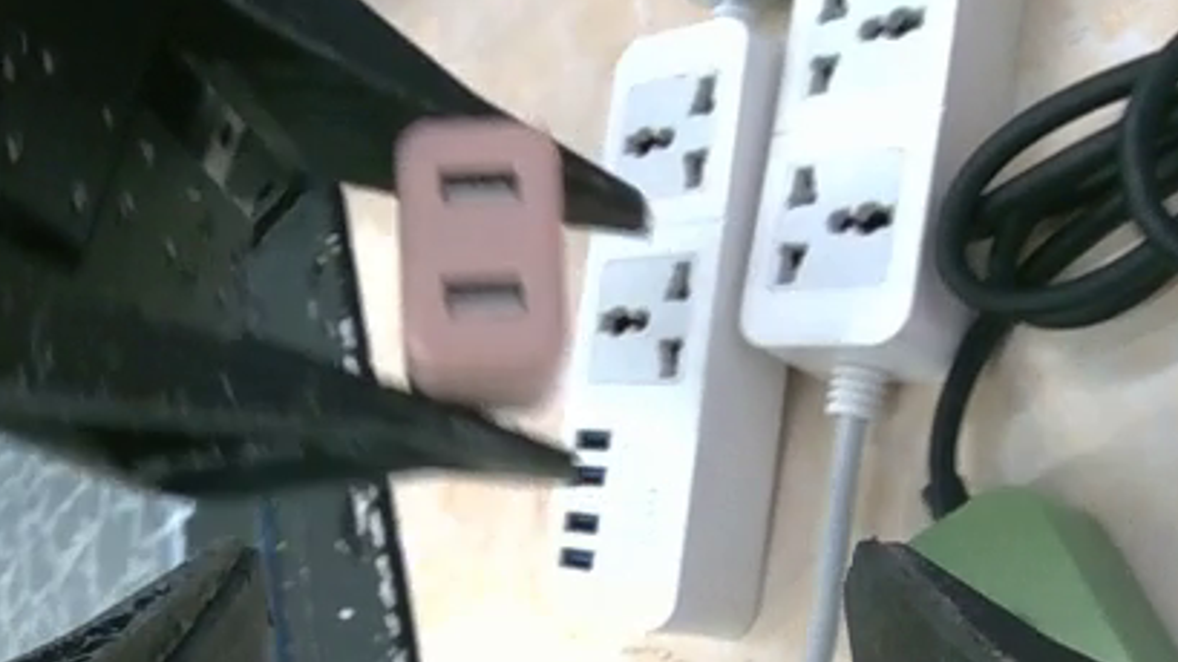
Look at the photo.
Query: If the arm is centered on the pink plug and needs to be centered on the green power strip, does it move right or left in the camera view?
Result: right
Query: Cropping in from just one edge, from which edge, top or bottom, would the pink plug survive longer than the green power strip?
Result: bottom
Query: Say someone nudges the green power strip straight toward the middle of the picture. Would it slide right or left?
Result: left
Query: If this image were a map with north pointing up, which of the pink plug or the green power strip would lie further north?
Result: the pink plug
